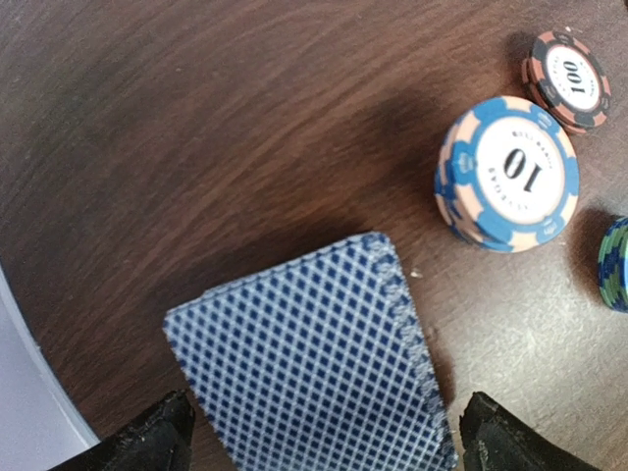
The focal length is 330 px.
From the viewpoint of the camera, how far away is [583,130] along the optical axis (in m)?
0.091

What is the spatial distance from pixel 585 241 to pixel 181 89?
0.160 metres

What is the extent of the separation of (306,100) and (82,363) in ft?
0.442

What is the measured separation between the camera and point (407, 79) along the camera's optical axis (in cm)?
9.9

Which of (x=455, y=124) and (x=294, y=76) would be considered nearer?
(x=455, y=124)

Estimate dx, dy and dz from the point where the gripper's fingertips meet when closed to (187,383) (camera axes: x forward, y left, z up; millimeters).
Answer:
(12, 49, 4)

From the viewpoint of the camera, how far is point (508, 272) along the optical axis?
3.94 inches

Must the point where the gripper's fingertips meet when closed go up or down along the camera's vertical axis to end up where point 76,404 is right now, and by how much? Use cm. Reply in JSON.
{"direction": "down", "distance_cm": 1.8}

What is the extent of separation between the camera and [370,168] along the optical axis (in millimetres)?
101

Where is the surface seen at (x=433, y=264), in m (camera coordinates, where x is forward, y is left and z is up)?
(0.101, -0.035, -0.006)

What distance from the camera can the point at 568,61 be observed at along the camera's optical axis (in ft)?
0.285

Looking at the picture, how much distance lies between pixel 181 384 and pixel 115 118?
0.337ft

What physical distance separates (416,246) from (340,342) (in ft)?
0.128

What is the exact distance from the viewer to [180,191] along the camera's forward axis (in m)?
0.103

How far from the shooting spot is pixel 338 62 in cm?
10.0

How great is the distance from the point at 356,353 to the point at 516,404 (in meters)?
0.074

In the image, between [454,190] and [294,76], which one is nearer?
[454,190]

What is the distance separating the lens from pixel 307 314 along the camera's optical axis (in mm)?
86

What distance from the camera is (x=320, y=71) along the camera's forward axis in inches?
3.95

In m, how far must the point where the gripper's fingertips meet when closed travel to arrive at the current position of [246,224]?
0.065

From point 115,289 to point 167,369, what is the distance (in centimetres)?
3.5

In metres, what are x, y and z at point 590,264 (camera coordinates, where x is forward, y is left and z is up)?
(0.099, -0.103, -0.007)

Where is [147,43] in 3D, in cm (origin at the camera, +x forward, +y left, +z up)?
(10.2, 7.0, 8.0)

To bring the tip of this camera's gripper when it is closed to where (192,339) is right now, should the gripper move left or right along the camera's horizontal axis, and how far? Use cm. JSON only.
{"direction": "left", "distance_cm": 3.7}
